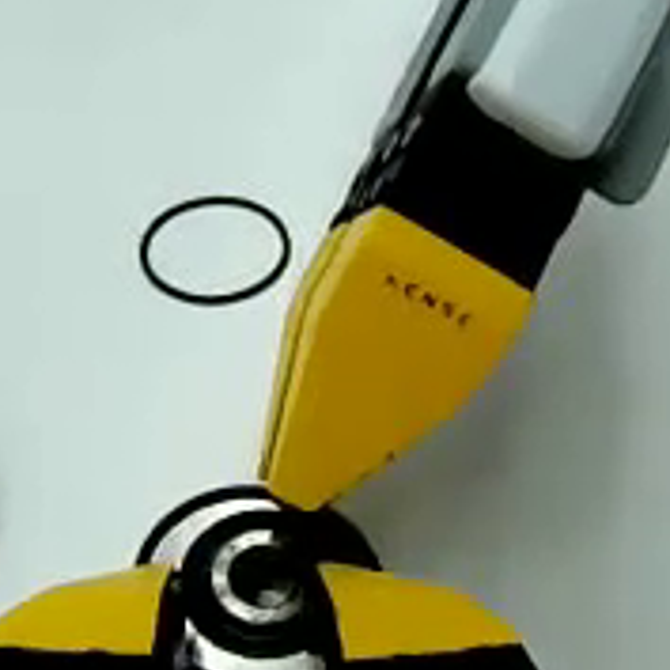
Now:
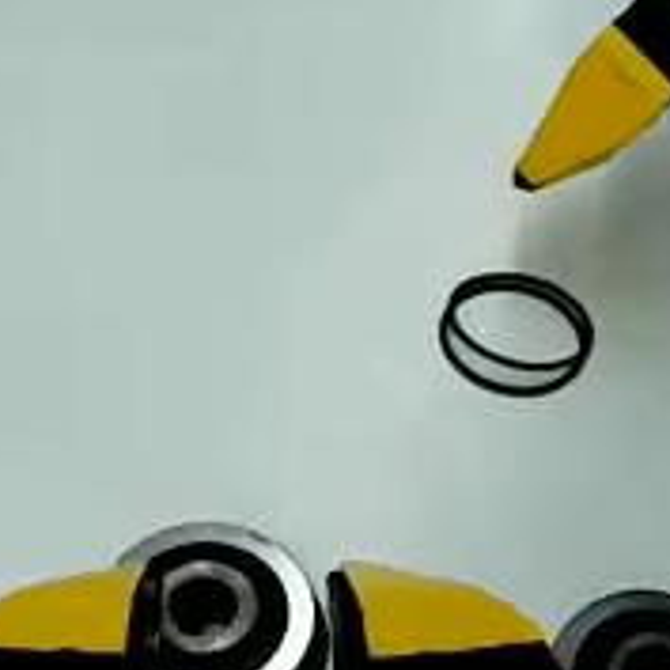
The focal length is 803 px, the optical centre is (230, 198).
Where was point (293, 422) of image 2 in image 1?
[1, 338]
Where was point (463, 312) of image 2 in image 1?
[180, 227]
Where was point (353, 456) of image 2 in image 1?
[51, 366]
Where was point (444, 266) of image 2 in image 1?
[170, 186]
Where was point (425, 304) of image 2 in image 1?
[144, 223]
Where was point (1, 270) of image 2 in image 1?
out of view
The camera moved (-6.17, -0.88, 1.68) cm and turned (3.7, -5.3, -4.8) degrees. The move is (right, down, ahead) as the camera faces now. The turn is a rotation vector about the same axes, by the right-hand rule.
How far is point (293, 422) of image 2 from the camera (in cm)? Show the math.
In image 1: (1, 338)
Lens distortion: too large to triangulate
Depth ≈ 19.5 cm
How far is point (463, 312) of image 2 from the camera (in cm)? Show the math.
In image 1: (180, 227)
Lens distortion: too large to triangulate
Depth ≈ 22.4 cm
